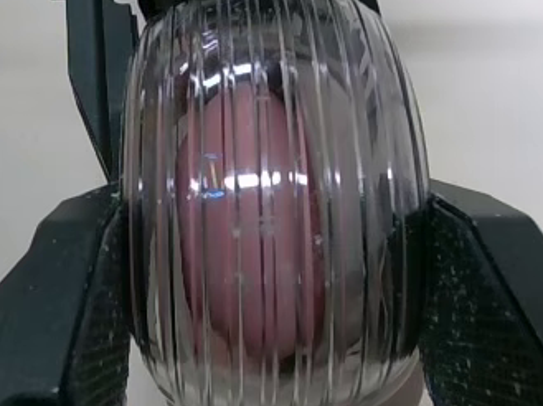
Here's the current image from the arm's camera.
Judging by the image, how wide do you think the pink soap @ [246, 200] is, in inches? 0.7 in
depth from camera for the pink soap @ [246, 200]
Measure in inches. 3.2 in
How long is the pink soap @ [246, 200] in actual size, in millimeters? 35 mm
